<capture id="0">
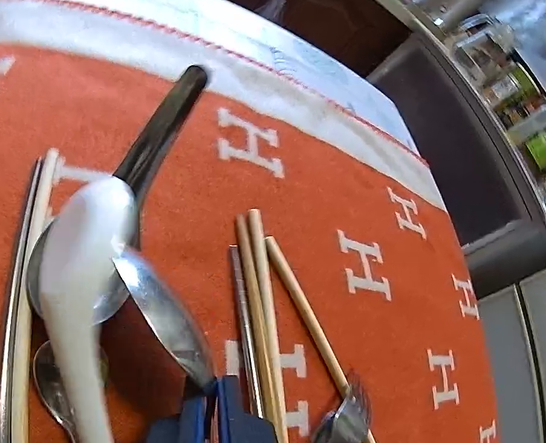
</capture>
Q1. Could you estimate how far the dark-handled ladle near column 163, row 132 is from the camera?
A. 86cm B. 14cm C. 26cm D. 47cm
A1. B

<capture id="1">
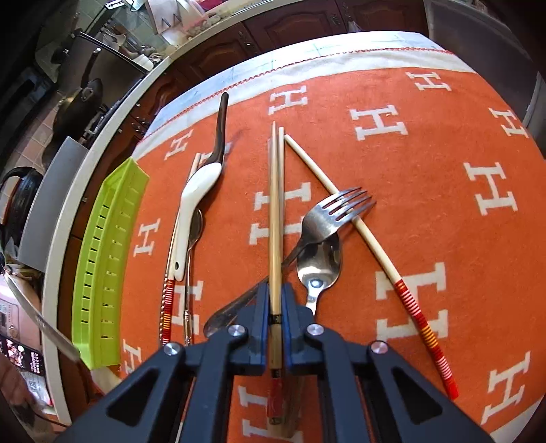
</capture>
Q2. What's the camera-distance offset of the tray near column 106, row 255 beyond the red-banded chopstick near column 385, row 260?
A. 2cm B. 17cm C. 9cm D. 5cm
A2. C

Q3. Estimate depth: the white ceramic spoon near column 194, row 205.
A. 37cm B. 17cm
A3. B

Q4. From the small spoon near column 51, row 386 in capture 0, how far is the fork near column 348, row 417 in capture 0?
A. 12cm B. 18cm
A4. A

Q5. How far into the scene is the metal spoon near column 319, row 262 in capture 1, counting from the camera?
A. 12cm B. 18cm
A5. A

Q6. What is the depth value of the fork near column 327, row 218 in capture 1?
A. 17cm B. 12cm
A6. B

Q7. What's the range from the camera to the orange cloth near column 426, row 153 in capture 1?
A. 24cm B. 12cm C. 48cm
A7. B

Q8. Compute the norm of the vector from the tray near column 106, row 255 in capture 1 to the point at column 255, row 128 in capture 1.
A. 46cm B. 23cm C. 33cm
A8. B

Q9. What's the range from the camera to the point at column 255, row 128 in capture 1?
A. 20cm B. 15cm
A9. A

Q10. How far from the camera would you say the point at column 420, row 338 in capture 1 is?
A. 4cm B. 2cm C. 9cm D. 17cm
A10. C

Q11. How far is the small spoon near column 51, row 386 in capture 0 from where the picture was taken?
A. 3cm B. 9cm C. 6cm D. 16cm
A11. B

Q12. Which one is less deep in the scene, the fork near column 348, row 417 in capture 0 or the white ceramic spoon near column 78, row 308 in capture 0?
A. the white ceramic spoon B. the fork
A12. A

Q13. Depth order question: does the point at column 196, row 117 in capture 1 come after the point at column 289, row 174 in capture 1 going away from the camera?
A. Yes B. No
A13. A

